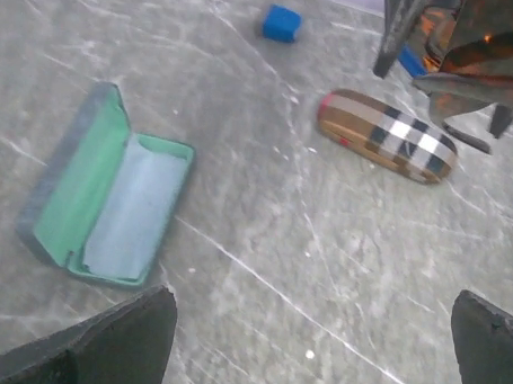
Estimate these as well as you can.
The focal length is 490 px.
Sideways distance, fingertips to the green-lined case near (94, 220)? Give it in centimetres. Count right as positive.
-20.5
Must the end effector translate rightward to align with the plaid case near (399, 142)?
yes
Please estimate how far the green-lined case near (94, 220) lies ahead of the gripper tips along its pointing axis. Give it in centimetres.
20.3
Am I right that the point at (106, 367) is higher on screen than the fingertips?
no
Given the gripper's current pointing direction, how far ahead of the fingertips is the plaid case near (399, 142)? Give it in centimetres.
32.6
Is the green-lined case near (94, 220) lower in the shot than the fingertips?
no
